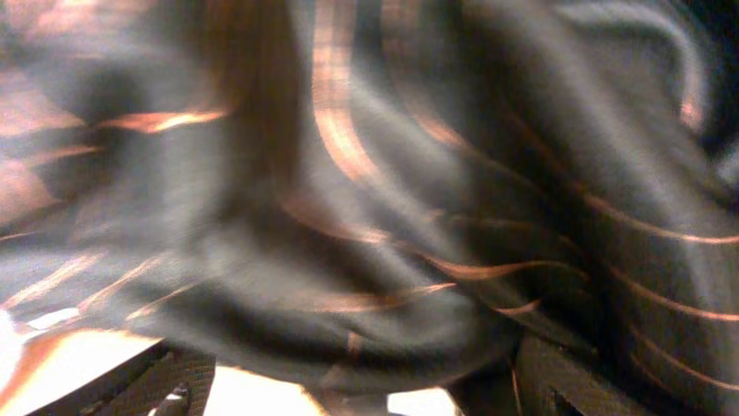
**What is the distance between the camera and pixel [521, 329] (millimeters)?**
93 mm

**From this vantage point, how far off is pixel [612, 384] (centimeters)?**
6.3 cm

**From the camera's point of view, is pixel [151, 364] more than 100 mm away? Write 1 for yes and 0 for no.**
0

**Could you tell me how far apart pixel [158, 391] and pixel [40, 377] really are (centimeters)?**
13.6 cm

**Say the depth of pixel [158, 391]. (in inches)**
2.8 in

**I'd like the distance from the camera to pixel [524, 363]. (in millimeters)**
92 mm

